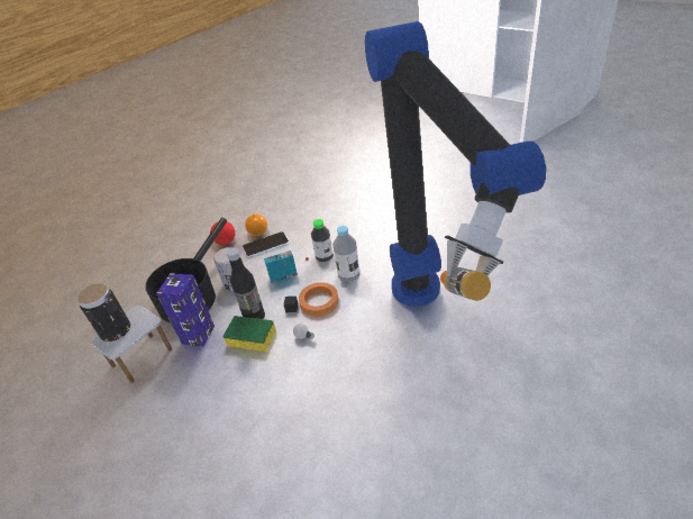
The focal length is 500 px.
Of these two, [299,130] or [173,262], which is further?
[299,130]

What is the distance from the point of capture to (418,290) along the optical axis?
1330 mm

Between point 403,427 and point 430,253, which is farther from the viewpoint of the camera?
point 430,253

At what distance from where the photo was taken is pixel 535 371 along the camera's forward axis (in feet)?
3.752

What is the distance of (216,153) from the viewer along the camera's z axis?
6.989 feet

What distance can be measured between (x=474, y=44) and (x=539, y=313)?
1367 millimetres

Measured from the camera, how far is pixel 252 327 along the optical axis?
1289mm

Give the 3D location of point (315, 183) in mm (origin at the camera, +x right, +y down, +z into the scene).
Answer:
(-117, -280, 1858)

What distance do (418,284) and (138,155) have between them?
1500 millimetres

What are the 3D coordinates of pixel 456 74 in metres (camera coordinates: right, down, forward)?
(0.496, -0.834, 2.278)

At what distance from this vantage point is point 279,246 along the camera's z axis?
1587 millimetres

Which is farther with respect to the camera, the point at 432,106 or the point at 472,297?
the point at 432,106

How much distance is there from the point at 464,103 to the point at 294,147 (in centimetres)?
120.7

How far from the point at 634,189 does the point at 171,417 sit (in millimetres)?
1520

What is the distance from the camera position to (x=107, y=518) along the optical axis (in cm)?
99.3

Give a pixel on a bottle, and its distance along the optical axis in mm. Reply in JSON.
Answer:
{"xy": [321, 242], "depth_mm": 1466}

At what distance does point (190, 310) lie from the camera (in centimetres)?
123.4

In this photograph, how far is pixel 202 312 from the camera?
4.245 feet

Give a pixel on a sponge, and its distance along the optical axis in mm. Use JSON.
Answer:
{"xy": [249, 333], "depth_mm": 1275}
